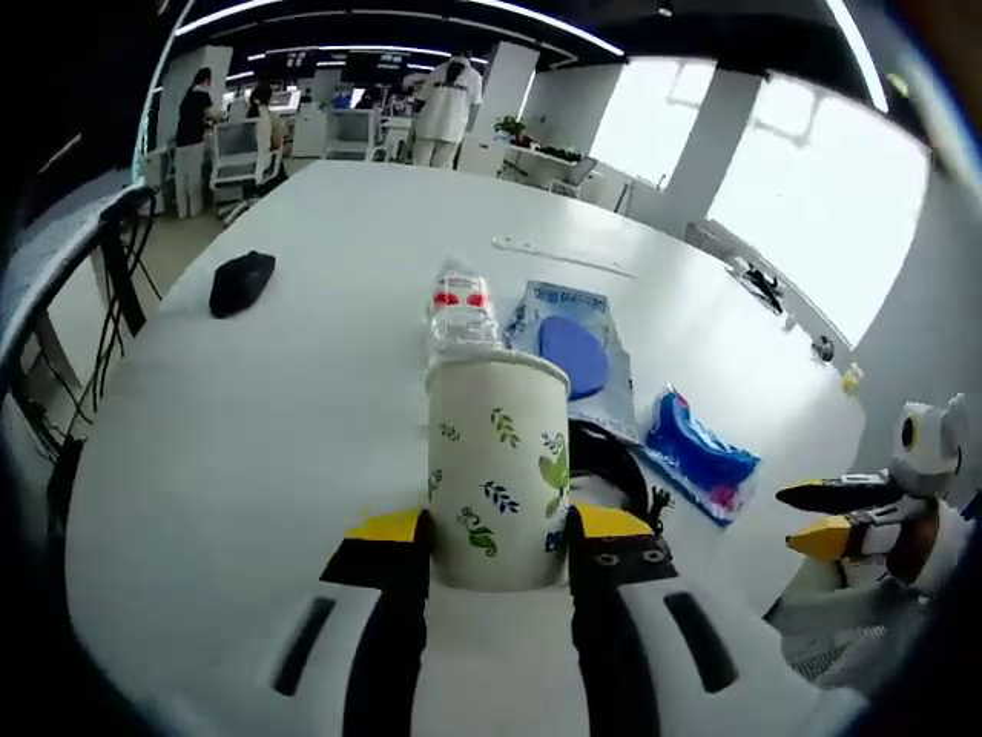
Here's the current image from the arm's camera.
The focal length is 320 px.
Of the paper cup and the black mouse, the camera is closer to the paper cup.
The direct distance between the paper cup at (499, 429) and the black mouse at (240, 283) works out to 29.8 centimetres.
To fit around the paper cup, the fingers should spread 4.9 centimetres.
